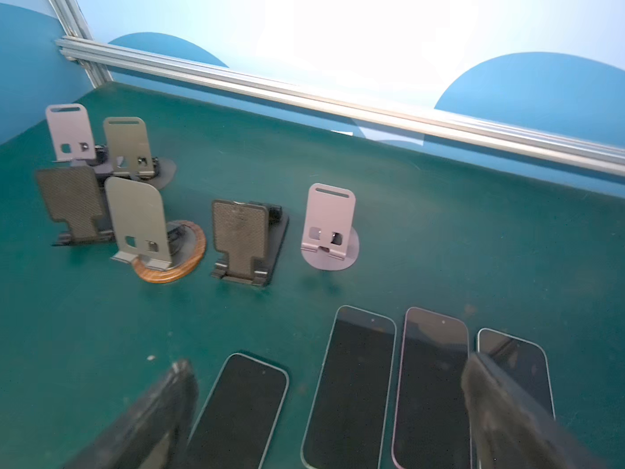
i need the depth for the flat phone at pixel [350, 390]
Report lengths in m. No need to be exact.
0.32 metres

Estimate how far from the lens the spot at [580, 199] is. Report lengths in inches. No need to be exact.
19 inches

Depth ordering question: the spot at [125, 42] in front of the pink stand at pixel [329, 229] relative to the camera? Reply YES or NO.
NO

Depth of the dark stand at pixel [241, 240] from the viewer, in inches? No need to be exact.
14 inches

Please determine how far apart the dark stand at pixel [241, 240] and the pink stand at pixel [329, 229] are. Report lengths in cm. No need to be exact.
11 centimetres

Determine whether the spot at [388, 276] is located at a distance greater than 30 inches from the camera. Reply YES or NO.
NO

